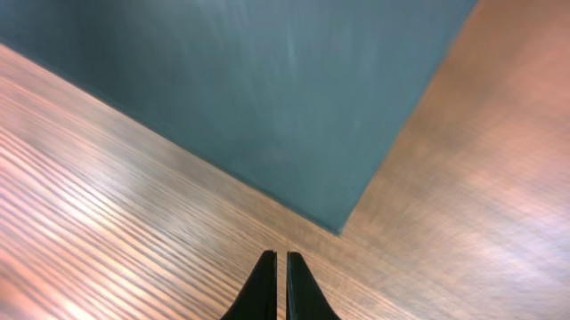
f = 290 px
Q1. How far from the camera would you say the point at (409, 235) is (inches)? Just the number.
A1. 7.0

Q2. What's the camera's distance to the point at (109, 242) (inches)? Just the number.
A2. 8.7

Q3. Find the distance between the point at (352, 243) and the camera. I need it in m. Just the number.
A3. 0.186

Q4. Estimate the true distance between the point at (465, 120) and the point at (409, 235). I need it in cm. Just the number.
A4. 7.6

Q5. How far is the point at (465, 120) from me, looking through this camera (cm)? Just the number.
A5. 16.8

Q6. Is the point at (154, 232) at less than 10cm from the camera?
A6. no

